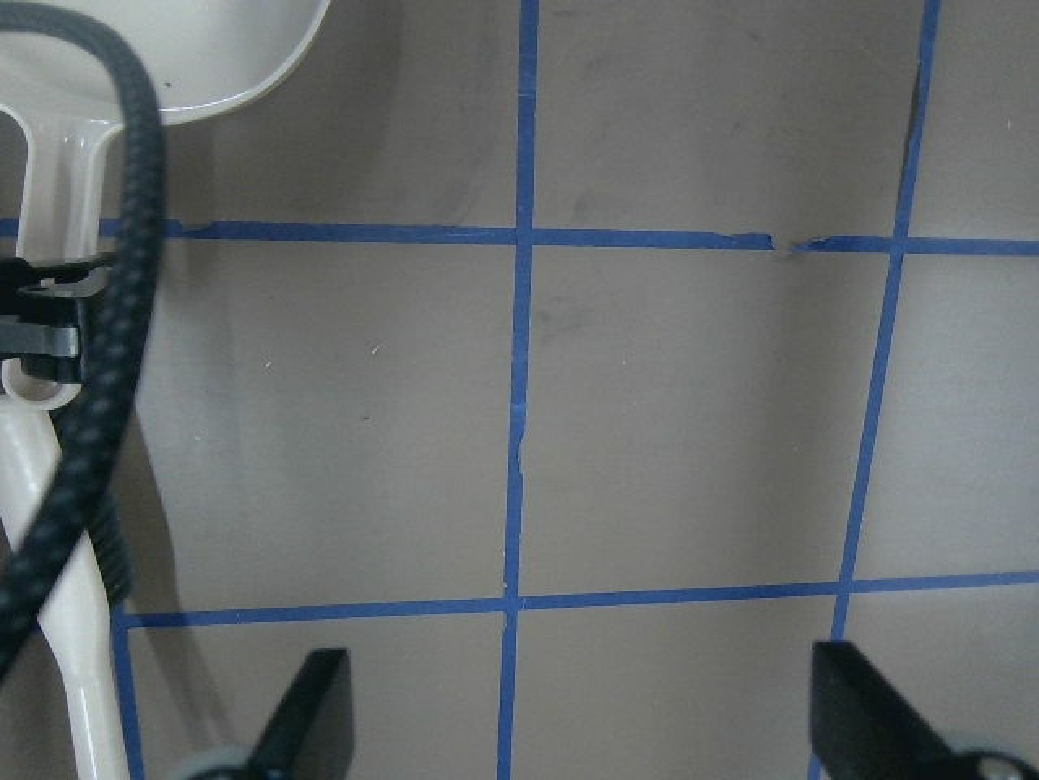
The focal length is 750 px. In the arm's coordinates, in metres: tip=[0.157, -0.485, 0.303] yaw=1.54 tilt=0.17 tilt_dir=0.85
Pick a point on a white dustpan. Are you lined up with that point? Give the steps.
White dustpan: at (215, 56)
Where the gripper would land: (478, 388)
Offset right in the image ≈ -0.133 m
Offset up in the image ≈ 0.185 m
Image right, in the arm's axes = (cos(yaw), sin(yaw)) = (cos(1.54), sin(1.54)) = (0.031, 1.000)
Image up, in the arm's axes = (-sin(yaw), cos(yaw)) = (-1.000, 0.031)
Move = offset right · image right + offset up · image up = -0.133 · (0.031, 1.000) + 0.185 · (-1.000, 0.031) = (-0.189, -0.127) m
Target = tip + move = (0.157, -0.485) + (-0.189, -0.127) = (-0.032, -0.612) m
Length of the move = √((-0.189)² + (-0.127)²) = 0.228 m
Lined up (within 0.02 m)? 0.228 ≥ 0.02, so no
